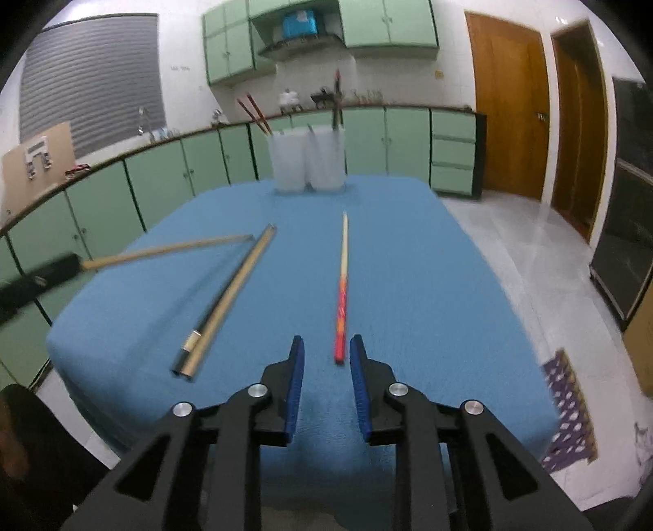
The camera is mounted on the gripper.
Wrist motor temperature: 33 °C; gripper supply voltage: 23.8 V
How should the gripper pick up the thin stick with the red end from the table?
Close the jaws gently across the middle of the stick so it neither rolls away nor snaps.
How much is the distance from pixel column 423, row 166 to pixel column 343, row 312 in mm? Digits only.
2049
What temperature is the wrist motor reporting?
33 °C
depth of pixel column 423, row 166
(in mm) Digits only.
1823
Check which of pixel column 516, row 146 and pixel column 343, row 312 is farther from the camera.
pixel column 516, row 146
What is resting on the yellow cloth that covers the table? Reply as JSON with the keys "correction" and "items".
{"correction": "The cloth is blue, not yellow", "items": "thin sticks and two whitish cups holding more sticks"}
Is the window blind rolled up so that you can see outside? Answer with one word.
No
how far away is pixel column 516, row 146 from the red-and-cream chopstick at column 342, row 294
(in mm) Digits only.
2837
